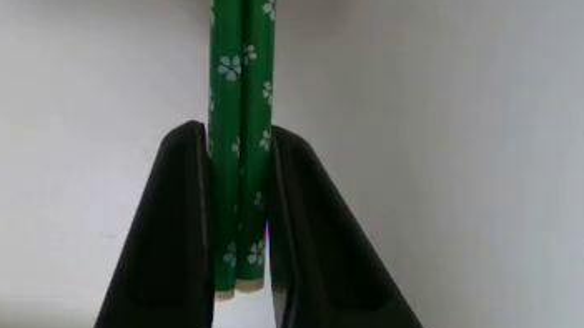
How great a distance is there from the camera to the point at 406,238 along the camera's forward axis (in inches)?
8.31

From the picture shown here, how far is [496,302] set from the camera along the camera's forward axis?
0.741 feet

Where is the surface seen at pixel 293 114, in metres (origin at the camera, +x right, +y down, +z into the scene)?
(0.000, -0.017, 0.186)

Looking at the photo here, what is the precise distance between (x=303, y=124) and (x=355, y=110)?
1.8cm

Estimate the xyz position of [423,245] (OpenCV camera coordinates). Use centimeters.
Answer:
(4.7, 3.0, 21.3)

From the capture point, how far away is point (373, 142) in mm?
195

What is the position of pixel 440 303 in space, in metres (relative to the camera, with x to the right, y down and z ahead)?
(0.055, 0.054, 0.223)

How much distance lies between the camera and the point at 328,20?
0.576 feet

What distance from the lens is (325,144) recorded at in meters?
0.19

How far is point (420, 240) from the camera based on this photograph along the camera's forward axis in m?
0.21

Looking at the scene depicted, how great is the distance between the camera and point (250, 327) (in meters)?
0.20

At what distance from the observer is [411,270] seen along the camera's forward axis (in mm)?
217

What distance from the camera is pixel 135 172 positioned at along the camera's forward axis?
189mm
